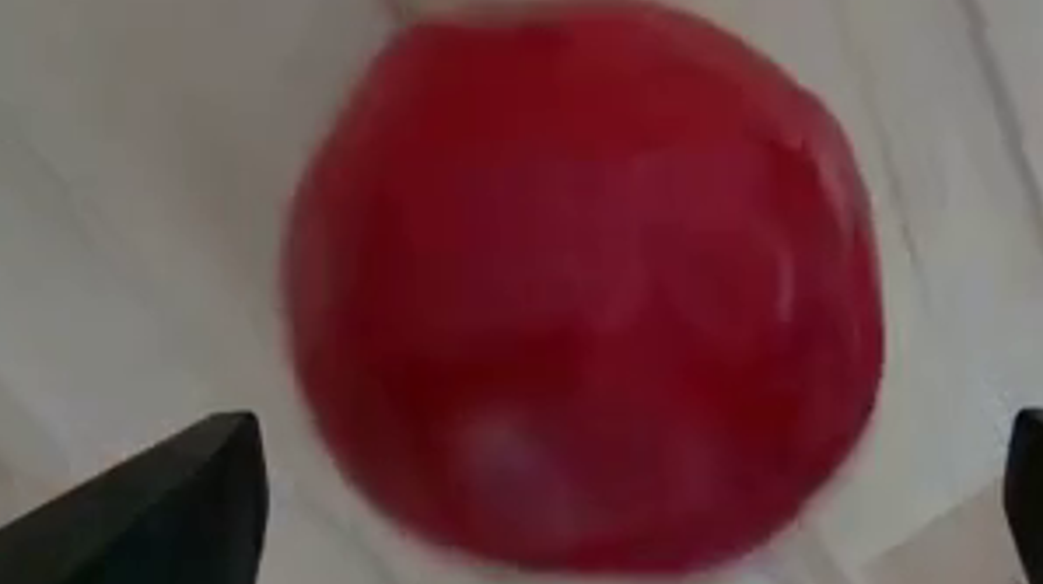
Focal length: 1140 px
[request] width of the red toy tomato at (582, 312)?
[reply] 6 centimeters
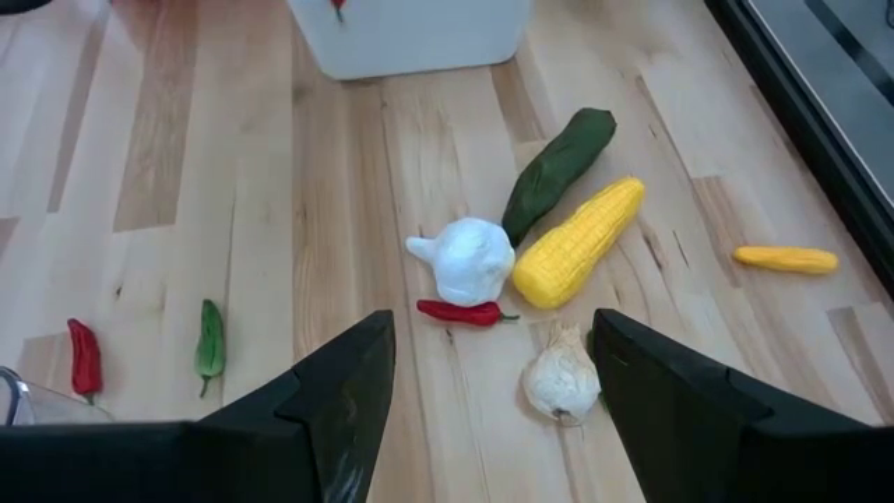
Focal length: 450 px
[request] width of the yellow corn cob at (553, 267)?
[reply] 3 centimeters
